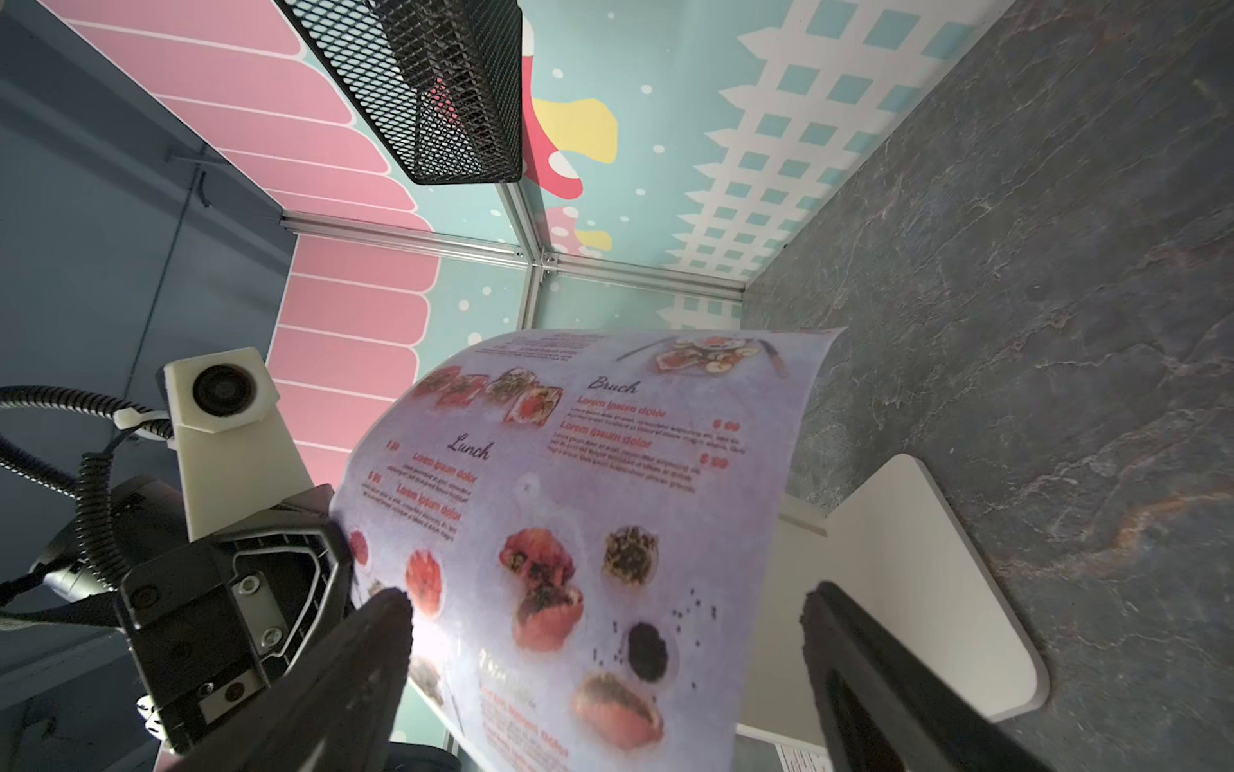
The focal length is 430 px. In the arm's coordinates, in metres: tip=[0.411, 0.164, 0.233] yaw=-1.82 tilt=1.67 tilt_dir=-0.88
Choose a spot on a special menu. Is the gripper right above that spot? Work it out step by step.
Special menu: at (588, 507)
Spot straight below the gripper: (609, 620)
Offset right in the picture ≈ 0.020 m (measured parallel to the ground, though from here the point appears left of the landing spot)
Offset up in the picture ≈ 0.002 m
Picture right, in the arm's axes = (cos(yaw), sin(yaw)) = (cos(-1.82), sin(-1.82)) = (-0.247, -0.969)
Picture up, in the arm's axes = (-sin(yaw), cos(yaw)) = (0.969, -0.247)
Move = offset right × picture right + offset up × picture up = 0.020 × (-0.247, -0.969) + 0.002 × (0.969, -0.247) = (-0.003, -0.020) m
Goal = tip + move = (0.411, 0.164) + (-0.003, -0.020) = (0.408, 0.144) m
Length of the move = √((-0.003)² + (-0.020)²) = 0.02022 m
Lined up (within 0.02 m)? 0.02022 ≥ 0.02, so no
